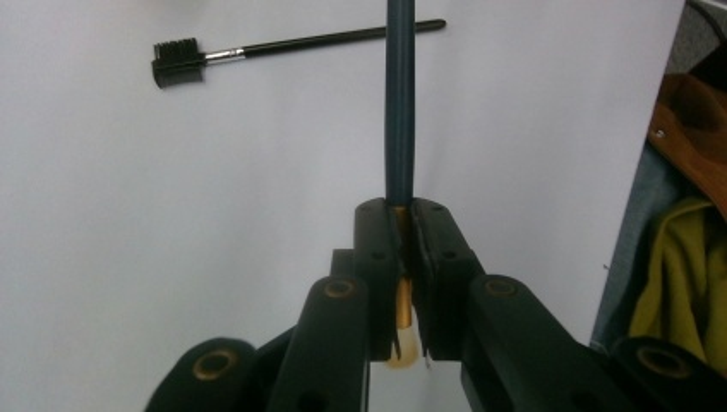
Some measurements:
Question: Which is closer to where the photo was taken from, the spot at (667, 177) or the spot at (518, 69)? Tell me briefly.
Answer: The spot at (518, 69) is nearer.

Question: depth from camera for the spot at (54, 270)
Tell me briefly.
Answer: It's about 18.0cm away.

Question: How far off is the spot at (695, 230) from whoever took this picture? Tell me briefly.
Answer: The depth is 23.9cm.

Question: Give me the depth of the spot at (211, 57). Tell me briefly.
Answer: 20.0cm from the camera.

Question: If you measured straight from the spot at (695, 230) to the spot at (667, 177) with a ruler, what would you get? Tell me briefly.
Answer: Somewhere around 4.6cm.

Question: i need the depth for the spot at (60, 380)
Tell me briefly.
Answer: About 17.2cm.

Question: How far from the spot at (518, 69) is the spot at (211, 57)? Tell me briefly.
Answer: I get 17.1cm.

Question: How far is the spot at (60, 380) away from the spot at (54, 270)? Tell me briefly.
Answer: About 5.1cm, straight-line.

